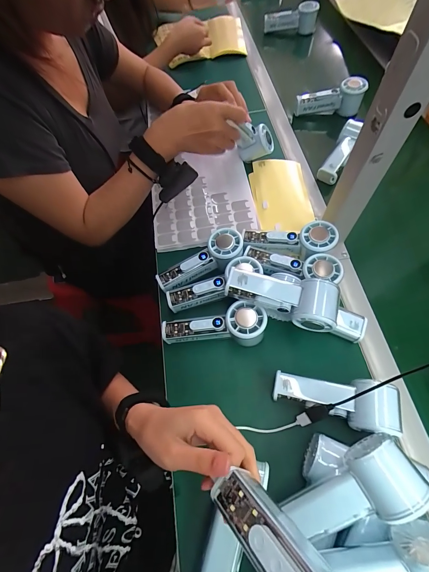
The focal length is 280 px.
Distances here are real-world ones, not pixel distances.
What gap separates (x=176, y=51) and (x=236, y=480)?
3.232 feet

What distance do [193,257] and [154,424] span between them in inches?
10.34

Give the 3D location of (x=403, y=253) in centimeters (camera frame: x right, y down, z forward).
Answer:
(71.1, -12.1, 106.2)

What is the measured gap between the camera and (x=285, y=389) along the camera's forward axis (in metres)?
0.377

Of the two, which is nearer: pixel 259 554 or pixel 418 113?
pixel 259 554

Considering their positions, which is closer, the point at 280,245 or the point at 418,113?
the point at 418,113

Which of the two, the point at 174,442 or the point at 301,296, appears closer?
the point at 174,442

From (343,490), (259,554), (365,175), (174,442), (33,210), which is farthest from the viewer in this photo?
(33,210)

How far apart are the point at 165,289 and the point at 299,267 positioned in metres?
0.217

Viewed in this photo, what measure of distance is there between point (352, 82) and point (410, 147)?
28.0 centimetres

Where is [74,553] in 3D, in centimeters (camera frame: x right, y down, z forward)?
(-12.0, 22.9, 24.2)

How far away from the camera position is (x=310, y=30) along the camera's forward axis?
88.4 cm

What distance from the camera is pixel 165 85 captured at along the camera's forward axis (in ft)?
2.249

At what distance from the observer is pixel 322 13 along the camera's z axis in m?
0.854

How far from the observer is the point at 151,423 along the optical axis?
266mm

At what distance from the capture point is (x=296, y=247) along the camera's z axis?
469mm

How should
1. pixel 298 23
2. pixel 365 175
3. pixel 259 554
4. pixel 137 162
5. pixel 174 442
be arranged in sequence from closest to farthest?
pixel 259 554 → pixel 174 442 → pixel 365 175 → pixel 137 162 → pixel 298 23

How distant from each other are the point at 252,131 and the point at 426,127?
0.499 meters

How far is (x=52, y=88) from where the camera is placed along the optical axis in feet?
1.322

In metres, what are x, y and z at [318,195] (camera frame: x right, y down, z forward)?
(0.220, -0.192, 0.600)

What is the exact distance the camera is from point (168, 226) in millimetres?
537

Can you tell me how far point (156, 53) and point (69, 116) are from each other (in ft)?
1.686

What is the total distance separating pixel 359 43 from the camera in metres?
0.992
